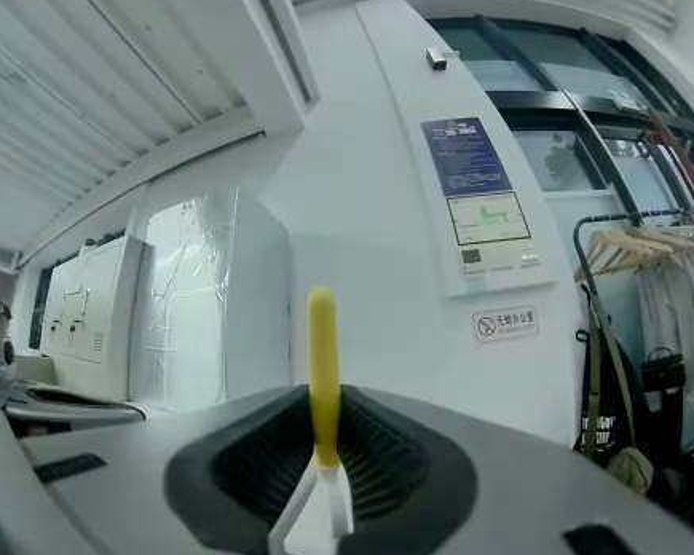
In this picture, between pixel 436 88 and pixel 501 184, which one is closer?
pixel 501 184

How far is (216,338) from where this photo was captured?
21.32 inches

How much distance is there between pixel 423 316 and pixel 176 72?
74.42 inches

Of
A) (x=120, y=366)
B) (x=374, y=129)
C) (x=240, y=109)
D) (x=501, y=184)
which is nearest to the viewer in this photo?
(x=120, y=366)

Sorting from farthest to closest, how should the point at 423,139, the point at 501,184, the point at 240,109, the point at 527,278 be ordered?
1. the point at 240,109
2. the point at 423,139
3. the point at 501,184
4. the point at 527,278

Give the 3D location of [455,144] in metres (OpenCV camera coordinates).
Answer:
(0.507, -0.609, 0.981)

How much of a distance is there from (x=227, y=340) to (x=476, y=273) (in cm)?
81.9

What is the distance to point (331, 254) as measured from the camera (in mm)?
977

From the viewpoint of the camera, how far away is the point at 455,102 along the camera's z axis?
3.475 feet

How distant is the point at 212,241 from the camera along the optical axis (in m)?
0.626

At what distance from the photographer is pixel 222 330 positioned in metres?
0.543

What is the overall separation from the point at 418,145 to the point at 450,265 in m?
0.594

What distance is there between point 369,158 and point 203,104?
119.8 centimetres

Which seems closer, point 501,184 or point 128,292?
point 128,292

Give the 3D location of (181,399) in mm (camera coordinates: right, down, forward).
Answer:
(-435, 329, 520)

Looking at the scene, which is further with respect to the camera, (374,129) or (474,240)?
(374,129)

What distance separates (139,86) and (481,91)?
6.826 ft

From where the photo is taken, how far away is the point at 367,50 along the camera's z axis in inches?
55.31

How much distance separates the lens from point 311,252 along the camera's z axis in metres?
0.993

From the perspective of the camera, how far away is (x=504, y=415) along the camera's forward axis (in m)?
0.691

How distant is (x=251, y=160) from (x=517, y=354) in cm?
157.9

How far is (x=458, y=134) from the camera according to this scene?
993 millimetres

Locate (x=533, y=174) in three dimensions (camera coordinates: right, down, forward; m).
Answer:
(0.830, -0.446, 0.874)
